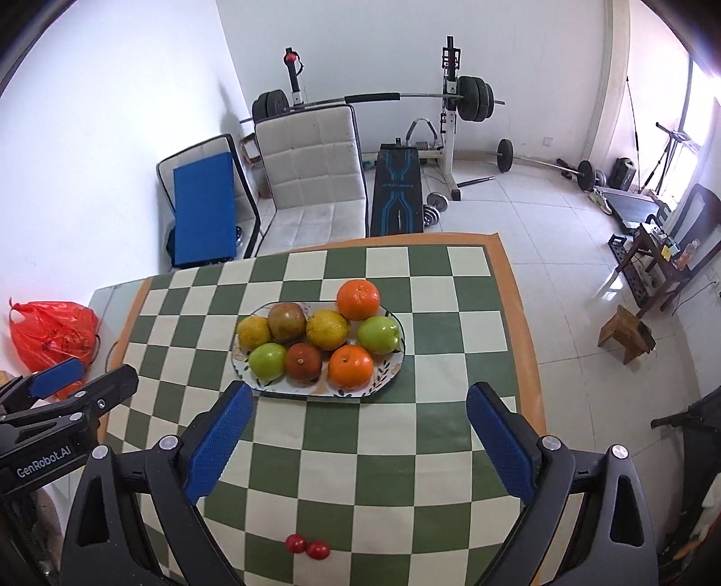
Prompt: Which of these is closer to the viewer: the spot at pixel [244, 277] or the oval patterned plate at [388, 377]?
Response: The oval patterned plate at [388, 377].

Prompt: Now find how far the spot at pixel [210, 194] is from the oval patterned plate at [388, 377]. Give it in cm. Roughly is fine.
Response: 100 centimeters.

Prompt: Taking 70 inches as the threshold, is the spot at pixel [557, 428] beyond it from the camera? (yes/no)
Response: No.

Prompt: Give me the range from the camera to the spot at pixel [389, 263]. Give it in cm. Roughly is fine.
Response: 52 centimeters.

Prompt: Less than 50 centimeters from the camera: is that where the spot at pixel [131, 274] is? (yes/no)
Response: No.

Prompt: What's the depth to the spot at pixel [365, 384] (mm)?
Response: 382 millimeters.

